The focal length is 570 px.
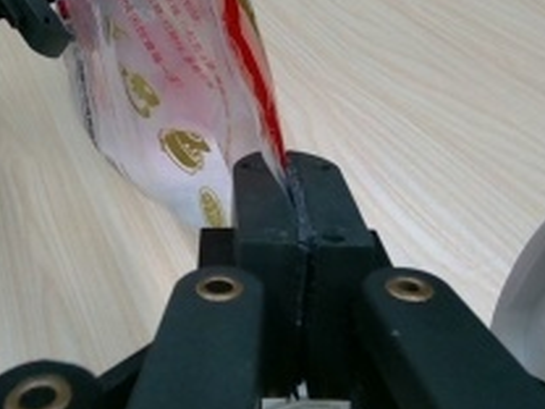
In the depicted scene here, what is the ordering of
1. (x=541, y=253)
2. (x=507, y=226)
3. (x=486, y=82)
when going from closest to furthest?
1. (x=541, y=253)
2. (x=507, y=226)
3. (x=486, y=82)

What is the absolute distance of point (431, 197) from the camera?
343mm

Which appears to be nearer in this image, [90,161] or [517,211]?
[517,211]

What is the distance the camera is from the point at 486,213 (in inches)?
13.13

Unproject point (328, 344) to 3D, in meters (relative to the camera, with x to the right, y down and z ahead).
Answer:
(0.008, 0.020, 0.084)

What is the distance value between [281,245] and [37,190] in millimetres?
316

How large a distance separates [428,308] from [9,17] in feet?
0.720

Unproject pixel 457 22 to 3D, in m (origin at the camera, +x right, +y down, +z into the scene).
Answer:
(0.149, -0.148, 0.463)

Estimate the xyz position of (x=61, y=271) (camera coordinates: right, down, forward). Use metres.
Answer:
(-0.119, 0.037, 0.316)

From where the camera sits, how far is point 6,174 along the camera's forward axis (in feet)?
1.210

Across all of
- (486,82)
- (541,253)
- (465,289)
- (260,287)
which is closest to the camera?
(260,287)

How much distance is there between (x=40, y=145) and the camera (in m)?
0.387

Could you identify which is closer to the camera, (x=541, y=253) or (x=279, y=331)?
(x=279, y=331)

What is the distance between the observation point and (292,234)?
8.5cm

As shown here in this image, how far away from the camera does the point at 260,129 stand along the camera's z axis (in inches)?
4.27

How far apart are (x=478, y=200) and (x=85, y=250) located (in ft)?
0.754

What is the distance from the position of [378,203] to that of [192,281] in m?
0.278

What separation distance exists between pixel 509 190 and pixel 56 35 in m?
0.264

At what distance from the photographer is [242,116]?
11.8cm

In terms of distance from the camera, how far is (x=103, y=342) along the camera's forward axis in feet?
0.947

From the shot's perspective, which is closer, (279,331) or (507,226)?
(279,331)

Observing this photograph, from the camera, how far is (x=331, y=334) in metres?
0.084

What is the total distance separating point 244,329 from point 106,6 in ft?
0.453
